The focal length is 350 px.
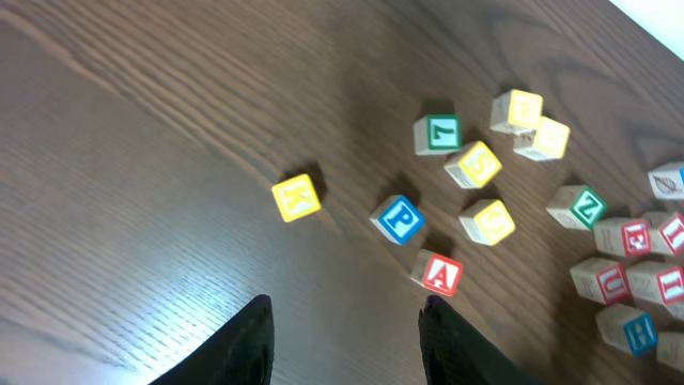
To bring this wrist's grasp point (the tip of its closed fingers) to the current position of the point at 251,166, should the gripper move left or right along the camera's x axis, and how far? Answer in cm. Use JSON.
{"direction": "left", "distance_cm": 7.8}

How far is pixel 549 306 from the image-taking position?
13.30 inches

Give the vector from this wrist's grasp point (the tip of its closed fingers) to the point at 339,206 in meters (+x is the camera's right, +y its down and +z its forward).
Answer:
(-0.003, -0.021, 0.212)

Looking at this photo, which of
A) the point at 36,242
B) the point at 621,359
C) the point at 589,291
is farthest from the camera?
the point at 621,359

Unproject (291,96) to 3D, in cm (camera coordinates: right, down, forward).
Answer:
(-4.6, -8.4, 30.3)

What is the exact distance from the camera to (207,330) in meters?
0.289

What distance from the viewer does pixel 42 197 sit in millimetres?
271

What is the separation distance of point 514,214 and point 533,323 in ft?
0.355

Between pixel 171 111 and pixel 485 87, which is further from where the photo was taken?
pixel 485 87

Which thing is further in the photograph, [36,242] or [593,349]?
[593,349]

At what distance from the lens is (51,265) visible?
0.271 m

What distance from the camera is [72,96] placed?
275 millimetres

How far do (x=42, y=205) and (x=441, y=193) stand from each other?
333 millimetres

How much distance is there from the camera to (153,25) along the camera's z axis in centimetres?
28.6

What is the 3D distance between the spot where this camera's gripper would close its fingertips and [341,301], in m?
0.220

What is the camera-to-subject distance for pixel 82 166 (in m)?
0.276

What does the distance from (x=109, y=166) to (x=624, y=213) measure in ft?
1.594

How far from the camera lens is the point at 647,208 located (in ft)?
1.173

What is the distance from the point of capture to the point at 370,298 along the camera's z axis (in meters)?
0.310

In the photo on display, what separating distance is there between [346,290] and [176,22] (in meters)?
0.270

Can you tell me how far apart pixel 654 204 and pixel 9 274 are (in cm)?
59.4

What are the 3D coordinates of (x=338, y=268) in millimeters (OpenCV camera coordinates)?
(-5, 67, 306)

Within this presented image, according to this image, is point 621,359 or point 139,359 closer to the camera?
point 139,359

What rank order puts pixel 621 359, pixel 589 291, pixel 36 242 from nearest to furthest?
pixel 36 242, pixel 589 291, pixel 621 359

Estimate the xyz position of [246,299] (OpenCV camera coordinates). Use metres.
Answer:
(-0.083, 0.091, 0.294)

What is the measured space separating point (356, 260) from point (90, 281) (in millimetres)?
217

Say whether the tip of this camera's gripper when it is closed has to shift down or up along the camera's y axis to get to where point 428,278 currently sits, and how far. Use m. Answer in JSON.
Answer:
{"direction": "down", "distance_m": 0.037}
